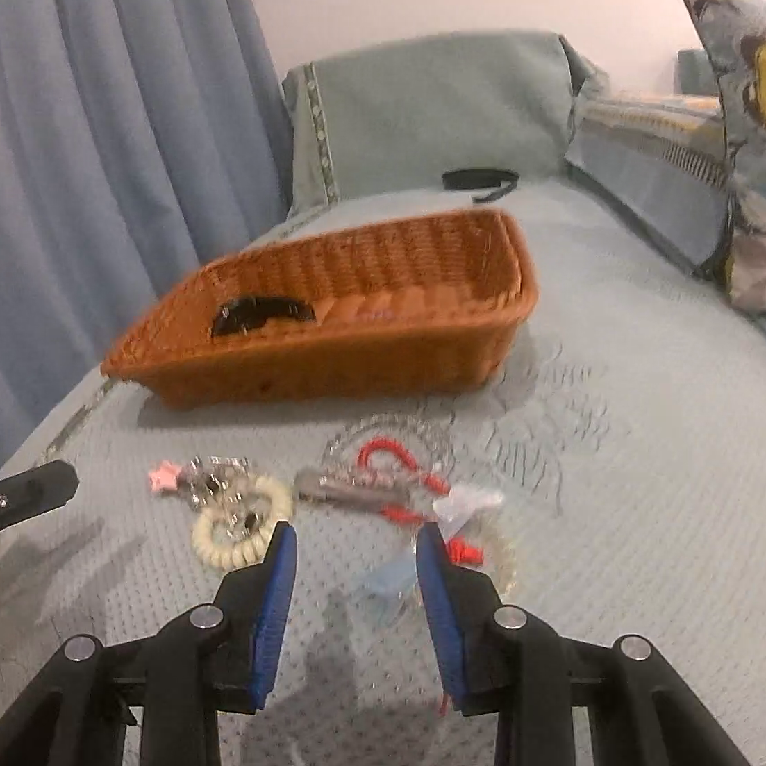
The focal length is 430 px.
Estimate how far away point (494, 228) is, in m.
0.285
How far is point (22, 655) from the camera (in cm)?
16.4
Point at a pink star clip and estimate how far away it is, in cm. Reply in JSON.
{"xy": [164, 476], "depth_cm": 23.5}
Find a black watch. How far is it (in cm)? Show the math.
Position in the image: (260, 312)
Edge pixels: (212, 322), (306, 302)
Size in the image = sqrt((306 - 212)^2 + (322 - 302)^2) = 96 px
Real size: about 6.7 cm
Distance from the camera = focal length * real size / size in the image = 430 * 6.7 / 96 = 30.0 cm
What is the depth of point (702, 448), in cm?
17.2
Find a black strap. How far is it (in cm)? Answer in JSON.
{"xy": [478, 179], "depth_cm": 84.3}
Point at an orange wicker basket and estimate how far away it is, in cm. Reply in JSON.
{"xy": [332, 371], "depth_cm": 23.7}
